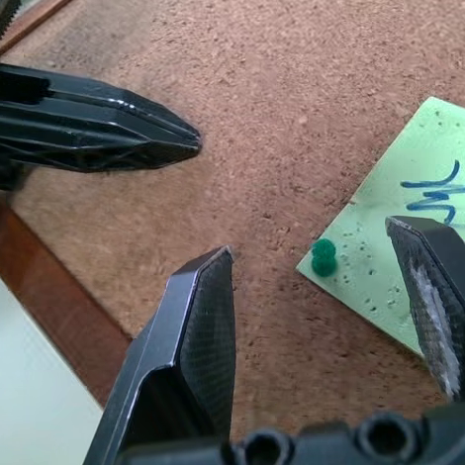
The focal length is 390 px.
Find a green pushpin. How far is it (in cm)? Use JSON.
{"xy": [324, 251], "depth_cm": 12.2}
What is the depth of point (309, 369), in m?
0.11
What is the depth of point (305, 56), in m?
0.17
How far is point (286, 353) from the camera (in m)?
0.11
